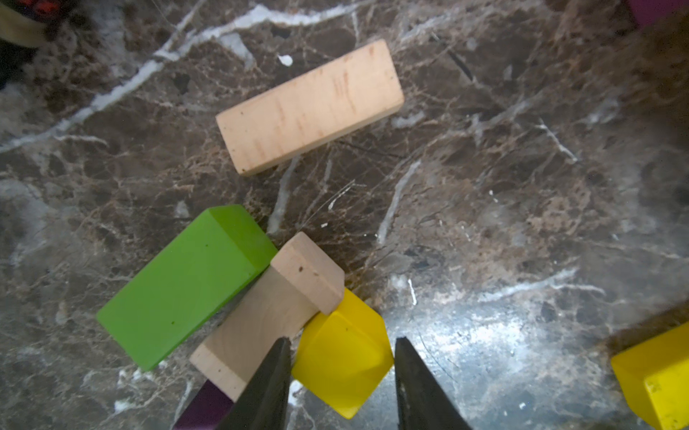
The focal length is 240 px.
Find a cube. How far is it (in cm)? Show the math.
Pixel: (221, 253)
Edges: (160, 252), (214, 313)
Apparent size = sqrt((214 - 160)**2 + (313 - 252)**2) = 81 px
Physical size ~ 2.9 cm
Depth = focal length * physical size / apparent size = 240 * 2.9 / 81 = 8.6 cm
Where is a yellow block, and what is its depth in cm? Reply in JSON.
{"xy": [343, 362], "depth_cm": 9.1}
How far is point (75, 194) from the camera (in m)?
0.119
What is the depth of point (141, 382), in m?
0.127
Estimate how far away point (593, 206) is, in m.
0.113
